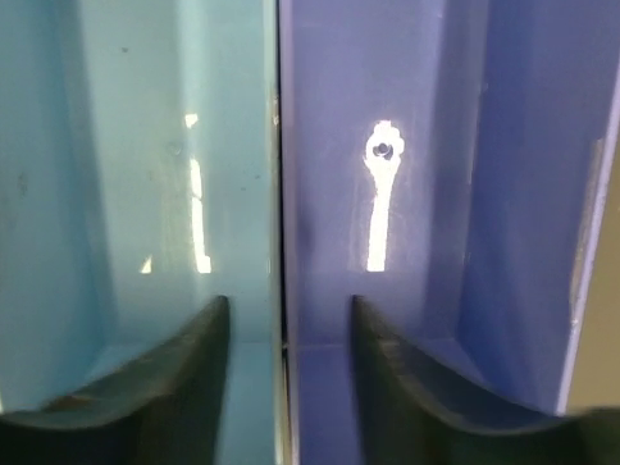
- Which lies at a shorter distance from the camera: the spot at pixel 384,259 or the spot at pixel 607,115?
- the spot at pixel 607,115
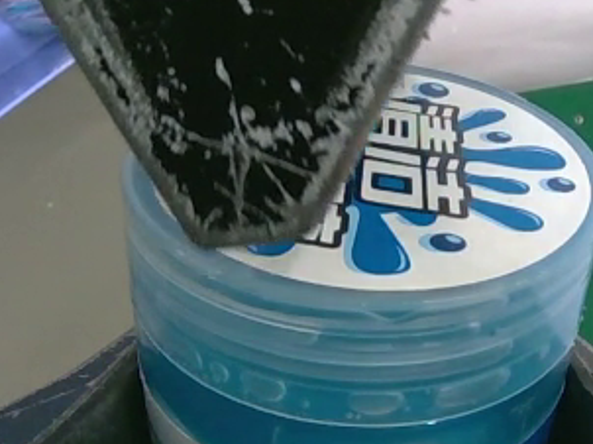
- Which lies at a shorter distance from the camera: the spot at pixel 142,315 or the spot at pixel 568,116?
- the spot at pixel 142,315
